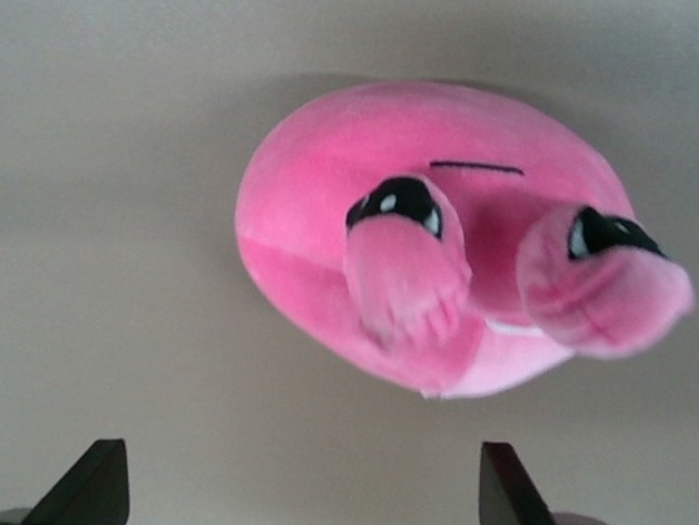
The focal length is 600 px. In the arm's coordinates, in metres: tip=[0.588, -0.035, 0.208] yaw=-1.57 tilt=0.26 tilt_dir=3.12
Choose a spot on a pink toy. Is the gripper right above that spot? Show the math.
Pink toy: pixel (445, 238)
Where the gripper would land: (317, 320)
Gap right in the picture ≈ 0.041 m
Gap up in the picture ≈ 0.058 m
Picture right, in the arm's axes = (cos(yaw), sin(yaw)) = (cos(-1.57), sin(-1.57)) = (0.001, -1.000)
Picture up, in the arm's axes = (-sin(yaw), cos(yaw)) = (1.000, 0.001)
Move = gap right · picture right + gap up · picture up = 0.041 · (0.001, -1.000) + 0.058 · (1.000, 0.001) = (0.058, -0.041) m
New position = tip + move = (0.588, -0.035) + (0.058, -0.041) = (0.646, -0.076) m
Distance to move = √(0.058² + (-0.041)²) = 0.071 m
Lined up (within 0.02 m)? 0.071 ≥ 0.02, so no
